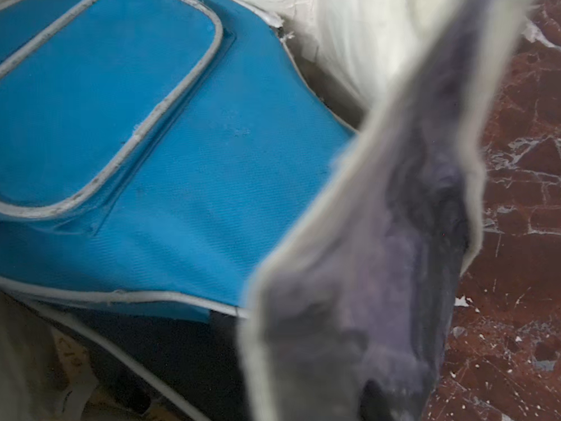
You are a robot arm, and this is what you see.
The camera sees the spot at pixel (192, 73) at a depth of 7.9 inches.
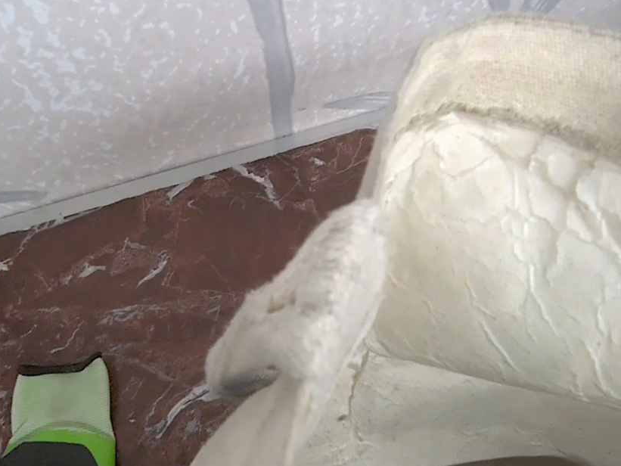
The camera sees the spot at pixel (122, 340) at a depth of 15.3 inches.
